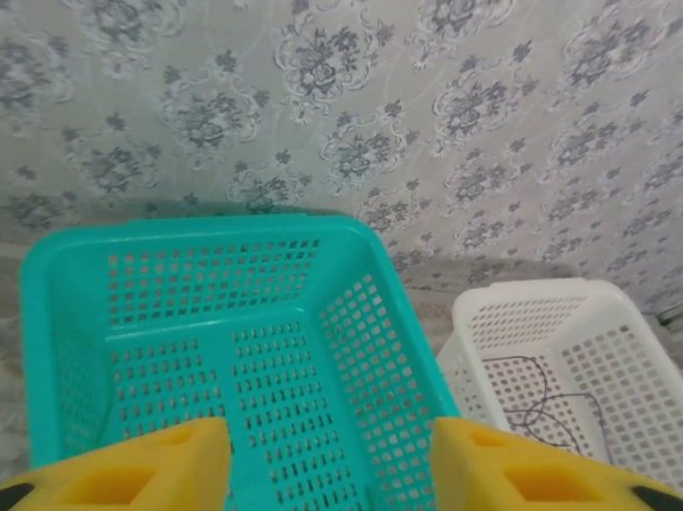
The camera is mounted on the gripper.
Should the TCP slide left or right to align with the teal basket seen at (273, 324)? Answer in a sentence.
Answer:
The teal basket seen at (273, 324) lies to the gripper's left.
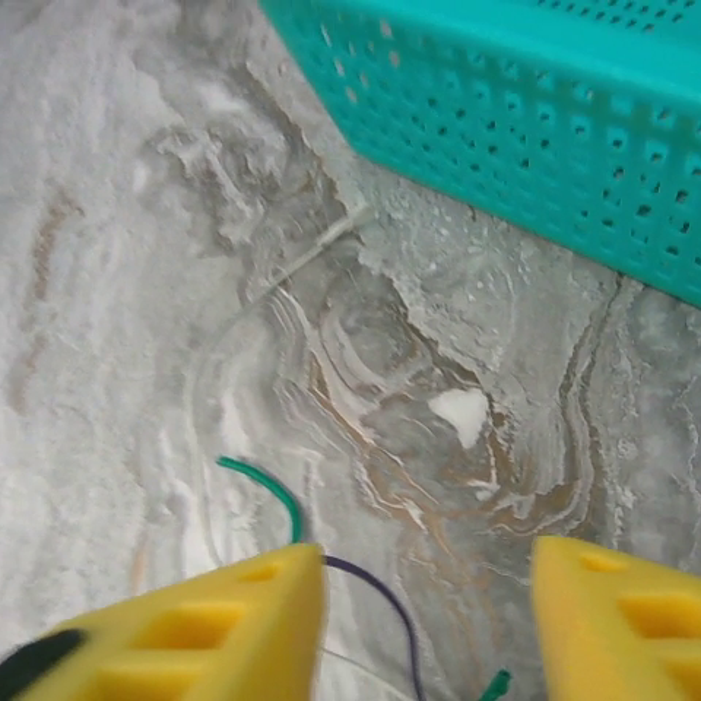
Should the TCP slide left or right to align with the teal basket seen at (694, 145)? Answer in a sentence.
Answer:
The teal basket seen at (694, 145) lies to the gripper's right.
